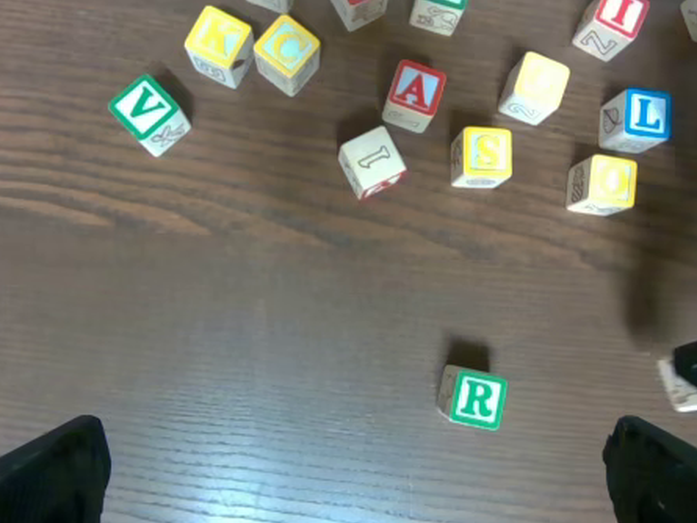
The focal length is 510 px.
- How far is pixel column 241, row 407 away from pixel column 450, row 359?
A) 133 mm B) 216 mm
- A) 133 mm
- Depth to pixel column 382, row 174, please.
A) 162 mm B) 300 mm C) 1027 mm D) 555 mm
- B) 300 mm
- Distance of pixel column 450, row 359 from the lens?
A) 551 mm B) 323 mm
- B) 323 mm
- How far away from the viewer does pixel column 364, row 152 sit?
A) 143 mm B) 207 mm C) 300 mm D) 435 mm
- C) 300 mm
